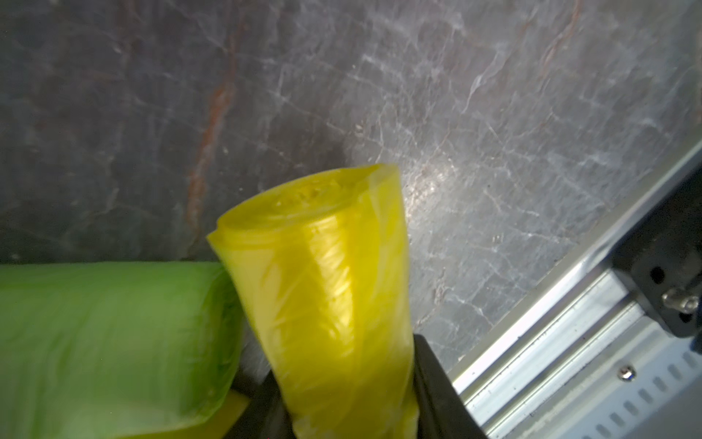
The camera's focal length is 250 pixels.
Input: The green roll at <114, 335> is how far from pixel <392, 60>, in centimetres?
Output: 12.2 cm.
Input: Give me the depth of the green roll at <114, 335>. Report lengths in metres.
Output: 0.069 m.
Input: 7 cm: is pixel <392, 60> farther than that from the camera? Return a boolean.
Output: True
